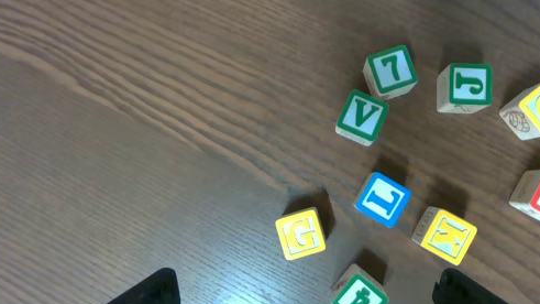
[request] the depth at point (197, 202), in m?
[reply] 0.298 m.
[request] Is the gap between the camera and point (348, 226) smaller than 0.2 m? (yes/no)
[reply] No.
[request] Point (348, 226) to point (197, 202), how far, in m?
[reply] 0.124 m.
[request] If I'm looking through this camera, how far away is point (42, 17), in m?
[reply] 0.335 m.
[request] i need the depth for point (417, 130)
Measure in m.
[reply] 0.275 m.
